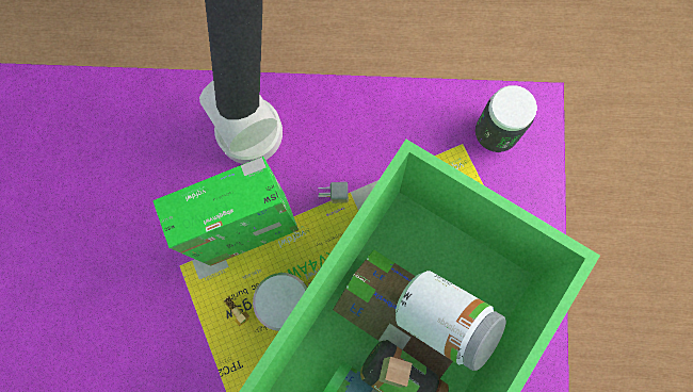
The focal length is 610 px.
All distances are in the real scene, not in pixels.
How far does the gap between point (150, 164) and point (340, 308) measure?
396 millimetres

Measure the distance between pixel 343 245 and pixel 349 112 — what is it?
331mm

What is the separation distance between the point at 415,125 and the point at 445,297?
347 millimetres

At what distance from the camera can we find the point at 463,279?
925 millimetres

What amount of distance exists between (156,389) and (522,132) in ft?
2.152

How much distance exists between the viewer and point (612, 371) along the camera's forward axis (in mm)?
1800

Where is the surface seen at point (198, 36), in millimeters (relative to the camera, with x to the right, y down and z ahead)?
(-501, -541, 2070)

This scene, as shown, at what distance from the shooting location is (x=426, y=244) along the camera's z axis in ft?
3.079

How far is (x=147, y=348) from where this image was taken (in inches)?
36.16

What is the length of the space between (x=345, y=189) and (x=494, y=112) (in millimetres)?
241

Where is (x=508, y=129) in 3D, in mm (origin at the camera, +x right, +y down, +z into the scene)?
(226, -93, 869)

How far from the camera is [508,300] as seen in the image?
3.008ft

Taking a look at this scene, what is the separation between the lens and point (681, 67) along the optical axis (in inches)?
78.57

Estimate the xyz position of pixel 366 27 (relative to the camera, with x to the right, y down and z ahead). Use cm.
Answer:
(6.6, -56.5, 205.9)

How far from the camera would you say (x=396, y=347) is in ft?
2.612

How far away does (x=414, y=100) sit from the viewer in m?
0.993

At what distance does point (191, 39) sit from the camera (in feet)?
6.784

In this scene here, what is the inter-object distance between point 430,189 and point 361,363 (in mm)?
280
